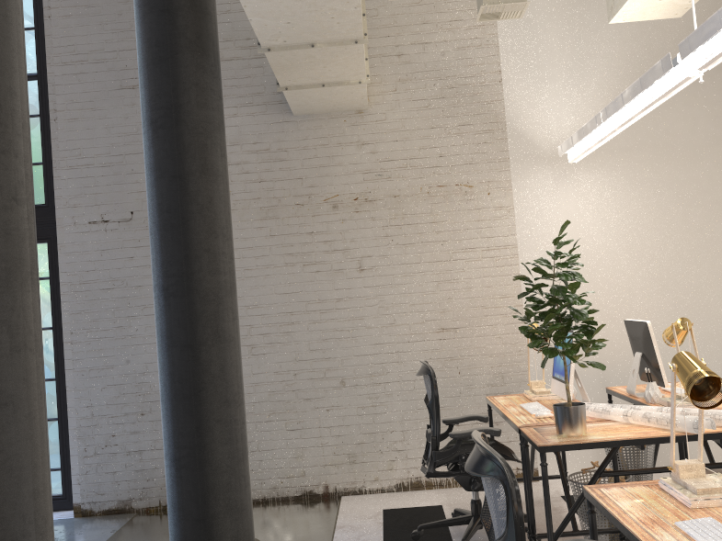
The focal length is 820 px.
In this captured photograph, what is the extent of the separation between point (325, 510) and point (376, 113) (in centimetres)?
305

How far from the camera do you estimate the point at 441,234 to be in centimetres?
640

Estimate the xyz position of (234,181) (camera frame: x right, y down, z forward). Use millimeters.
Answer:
(-998, -707, 6447)

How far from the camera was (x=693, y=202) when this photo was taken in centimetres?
636

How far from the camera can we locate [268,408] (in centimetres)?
638

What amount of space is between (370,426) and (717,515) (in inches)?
154

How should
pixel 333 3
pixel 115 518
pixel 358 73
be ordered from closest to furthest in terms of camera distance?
pixel 333 3 < pixel 358 73 < pixel 115 518

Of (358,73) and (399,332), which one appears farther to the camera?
(399,332)

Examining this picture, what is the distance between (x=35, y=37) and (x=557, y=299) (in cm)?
508

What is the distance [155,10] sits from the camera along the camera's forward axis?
5.07 m

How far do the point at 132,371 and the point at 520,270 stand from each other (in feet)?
10.3

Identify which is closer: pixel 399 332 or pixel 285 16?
pixel 285 16

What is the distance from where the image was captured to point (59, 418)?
21.9ft

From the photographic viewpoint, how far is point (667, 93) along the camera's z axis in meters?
4.00

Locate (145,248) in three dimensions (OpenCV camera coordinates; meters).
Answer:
(-1.70, -0.17, 6.44)

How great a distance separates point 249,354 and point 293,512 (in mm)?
1250

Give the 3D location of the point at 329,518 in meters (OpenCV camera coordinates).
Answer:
(-0.22, 1.74, 5.74)

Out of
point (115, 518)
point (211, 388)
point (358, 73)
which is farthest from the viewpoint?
point (115, 518)

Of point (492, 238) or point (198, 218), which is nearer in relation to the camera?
point (198, 218)

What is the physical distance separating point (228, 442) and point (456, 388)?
2.04 m

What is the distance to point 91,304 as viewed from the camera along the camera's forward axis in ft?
21.1

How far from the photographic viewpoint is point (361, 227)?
6.41 meters

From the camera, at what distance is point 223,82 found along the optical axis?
6.48 metres
